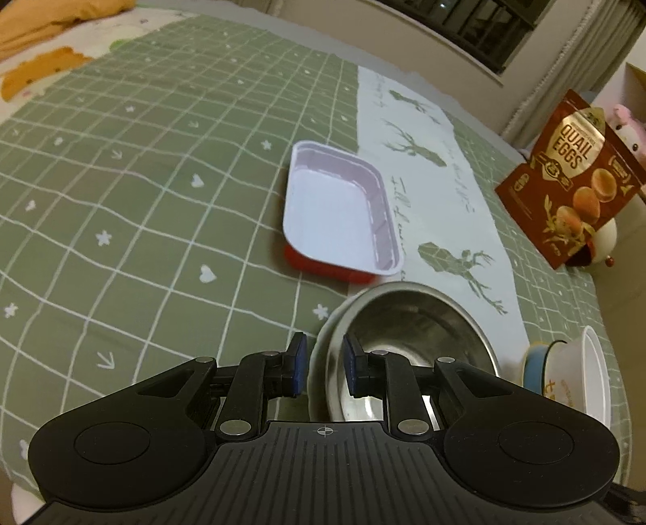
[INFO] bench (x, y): not visible
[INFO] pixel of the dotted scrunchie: not visible
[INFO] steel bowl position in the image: column 408, row 343
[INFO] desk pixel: column 141, row 202
